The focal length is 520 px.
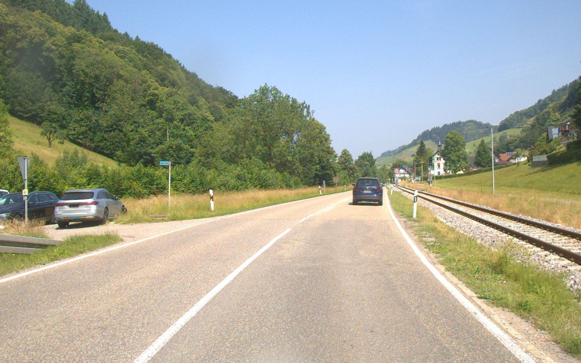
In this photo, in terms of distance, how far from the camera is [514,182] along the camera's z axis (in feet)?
247

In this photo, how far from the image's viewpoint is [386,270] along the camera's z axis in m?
9.21

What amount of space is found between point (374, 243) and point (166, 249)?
5098 mm

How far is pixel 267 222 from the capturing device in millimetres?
19731

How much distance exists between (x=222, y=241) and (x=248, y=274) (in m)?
5.15

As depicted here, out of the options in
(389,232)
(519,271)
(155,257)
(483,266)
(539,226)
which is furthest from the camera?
(539,226)

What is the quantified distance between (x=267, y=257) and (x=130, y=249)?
10.8 ft

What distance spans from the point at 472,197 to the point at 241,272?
36.9 metres

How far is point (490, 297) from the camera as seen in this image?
23.1ft

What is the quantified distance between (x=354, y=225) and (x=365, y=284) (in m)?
10.4

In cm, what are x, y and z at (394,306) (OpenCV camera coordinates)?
(131, 150, 660)

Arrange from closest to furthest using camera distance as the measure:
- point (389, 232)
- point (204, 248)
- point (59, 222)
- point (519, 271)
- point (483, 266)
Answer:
point (519, 271)
point (483, 266)
point (204, 248)
point (389, 232)
point (59, 222)

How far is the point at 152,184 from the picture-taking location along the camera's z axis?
53.4 m

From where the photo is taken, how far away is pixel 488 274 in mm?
8481

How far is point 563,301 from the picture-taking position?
6.65 meters

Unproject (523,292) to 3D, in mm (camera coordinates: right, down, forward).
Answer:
(3292, 1498, 7396)

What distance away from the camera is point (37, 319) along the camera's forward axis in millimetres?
5875

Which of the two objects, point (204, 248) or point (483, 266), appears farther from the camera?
point (204, 248)

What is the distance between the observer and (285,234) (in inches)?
608

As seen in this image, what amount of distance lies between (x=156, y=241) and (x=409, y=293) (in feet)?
26.1

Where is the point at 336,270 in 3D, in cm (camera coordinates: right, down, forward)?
(82, 151, 932)

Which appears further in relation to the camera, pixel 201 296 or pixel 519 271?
pixel 519 271

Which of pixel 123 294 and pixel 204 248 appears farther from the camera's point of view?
pixel 204 248
